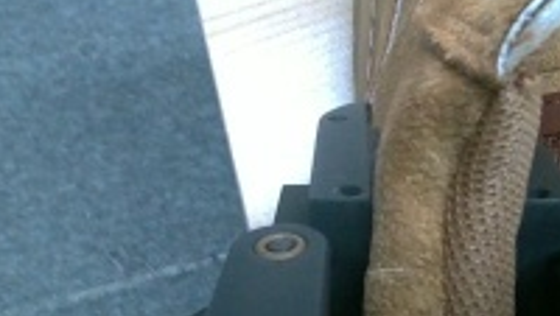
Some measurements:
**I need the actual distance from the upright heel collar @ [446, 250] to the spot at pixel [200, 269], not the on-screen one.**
775 millimeters.

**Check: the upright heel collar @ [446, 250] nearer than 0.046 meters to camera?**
Nope.

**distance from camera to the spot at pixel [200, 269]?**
828 millimeters.

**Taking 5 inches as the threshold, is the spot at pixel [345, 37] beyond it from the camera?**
Yep.

